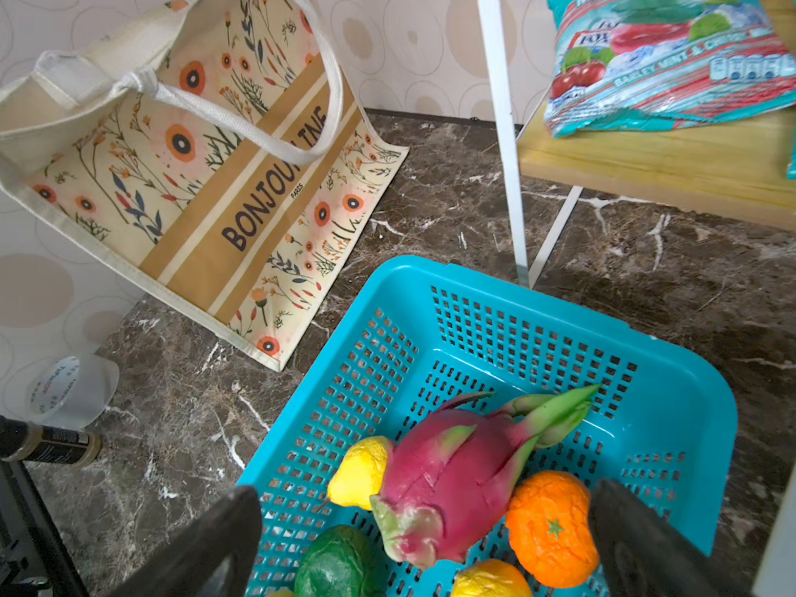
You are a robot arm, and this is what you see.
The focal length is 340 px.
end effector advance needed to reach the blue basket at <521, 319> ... 16.4 centimeters
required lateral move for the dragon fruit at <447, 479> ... right
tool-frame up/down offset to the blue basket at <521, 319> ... down by 3.8 centimeters
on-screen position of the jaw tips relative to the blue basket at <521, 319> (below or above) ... below
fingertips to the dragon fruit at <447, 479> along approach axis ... 9.1 centimeters
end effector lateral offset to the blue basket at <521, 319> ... right by 7.4 centimeters
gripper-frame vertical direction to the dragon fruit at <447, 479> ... down
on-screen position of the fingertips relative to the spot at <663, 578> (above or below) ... above
